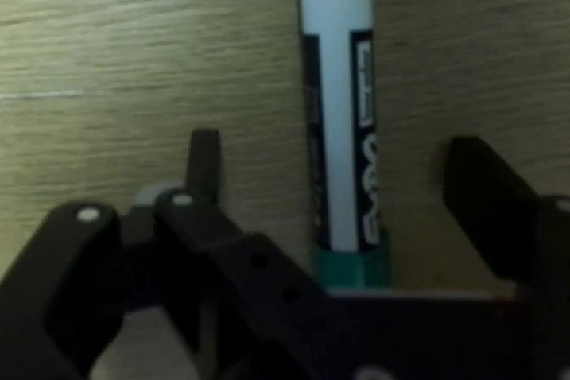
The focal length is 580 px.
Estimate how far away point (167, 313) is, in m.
0.122
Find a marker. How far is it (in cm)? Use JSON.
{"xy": [340, 117], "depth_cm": 16.5}
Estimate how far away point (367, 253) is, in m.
0.171
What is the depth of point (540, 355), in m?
0.075
